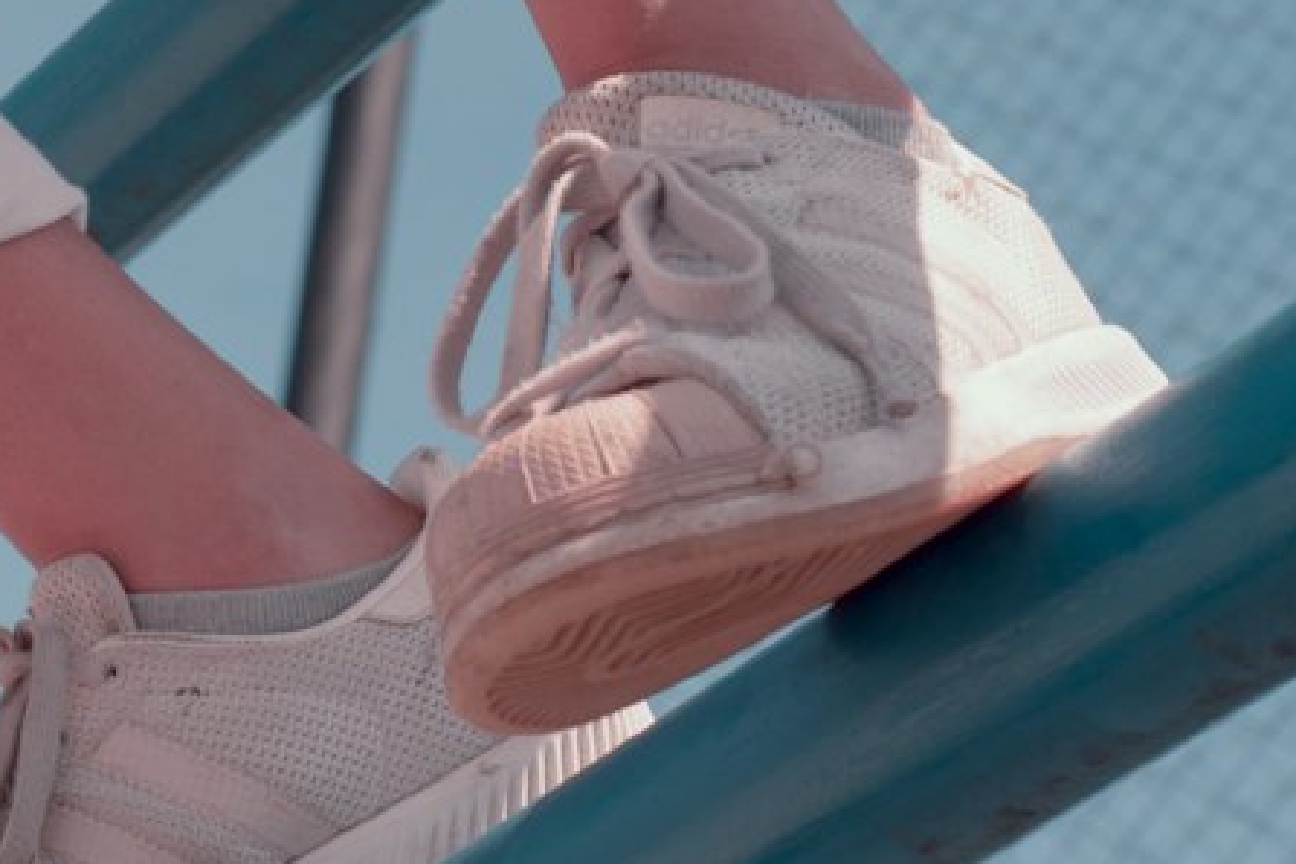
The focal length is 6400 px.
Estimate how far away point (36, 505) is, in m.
1.774
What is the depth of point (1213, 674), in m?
1.472
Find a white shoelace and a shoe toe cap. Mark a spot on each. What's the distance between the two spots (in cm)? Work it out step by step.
White shoelace: at (624, 273), depth: about 158.7 cm
Shoe toe cap: at (592, 468), depth: about 150.8 cm
Gap in the image plane: about 4.3 cm
Depth gap = 158.7 - 150.8 = 7.9 cm
Distance = sqrt(gap in the image plane^2 + depth gap^2) = sqrt(4.3^2 + 7.9^2) = 9.0 cm
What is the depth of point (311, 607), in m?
1.749
